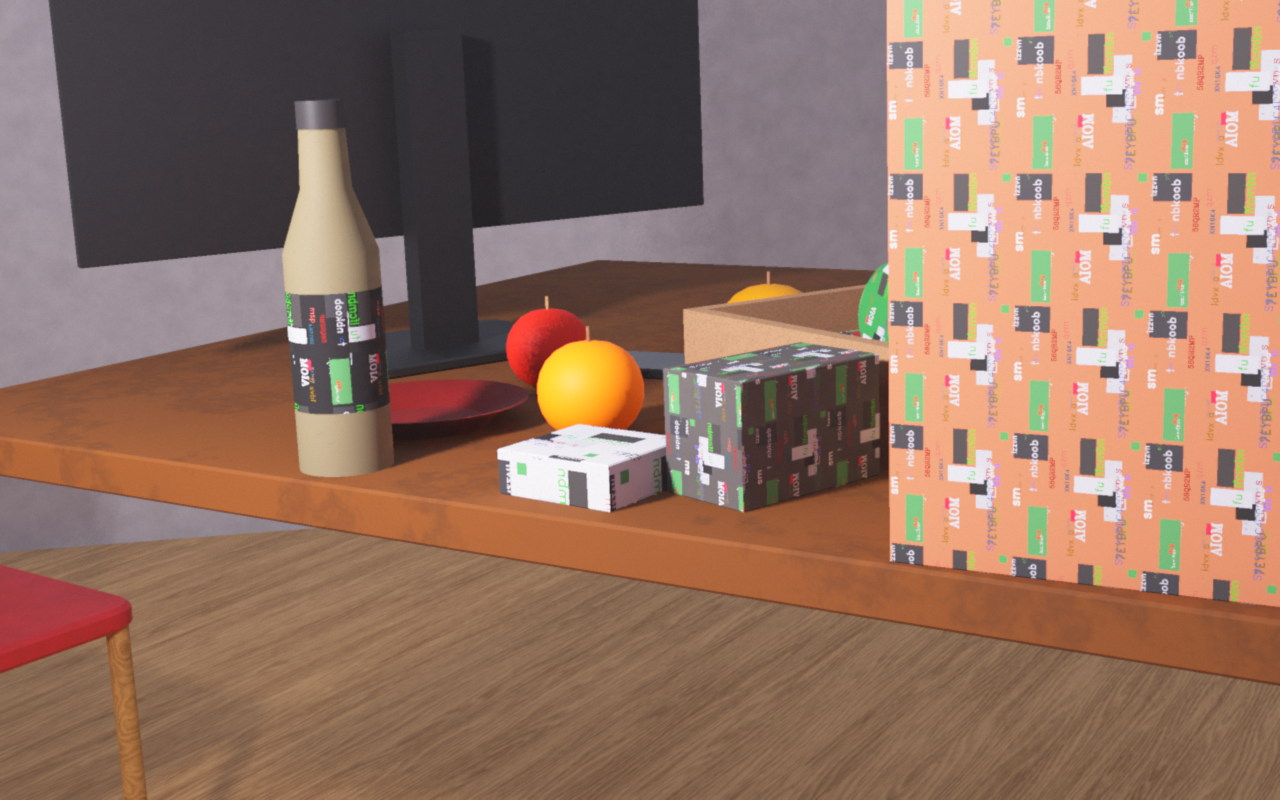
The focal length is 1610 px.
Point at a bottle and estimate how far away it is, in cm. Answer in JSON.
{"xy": [335, 309], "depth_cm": 98.4}
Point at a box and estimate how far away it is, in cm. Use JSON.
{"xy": [585, 467], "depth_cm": 90.5}
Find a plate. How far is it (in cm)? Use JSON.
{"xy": [448, 405], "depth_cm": 118.3}
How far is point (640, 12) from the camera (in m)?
1.507
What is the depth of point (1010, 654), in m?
2.945
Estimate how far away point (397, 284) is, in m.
3.859
